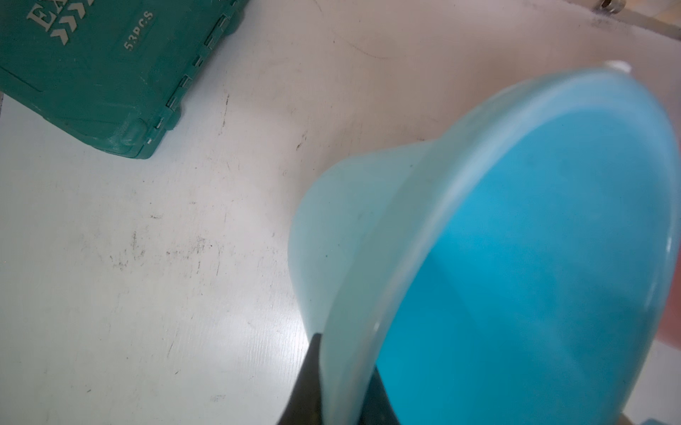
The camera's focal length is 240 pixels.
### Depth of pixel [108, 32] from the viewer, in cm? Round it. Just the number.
22

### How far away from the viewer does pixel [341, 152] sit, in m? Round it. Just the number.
0.30

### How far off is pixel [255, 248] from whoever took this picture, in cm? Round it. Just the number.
29

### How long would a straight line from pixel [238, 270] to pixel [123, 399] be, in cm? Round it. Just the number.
19

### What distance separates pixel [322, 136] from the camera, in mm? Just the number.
299

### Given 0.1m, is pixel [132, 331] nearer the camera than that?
no

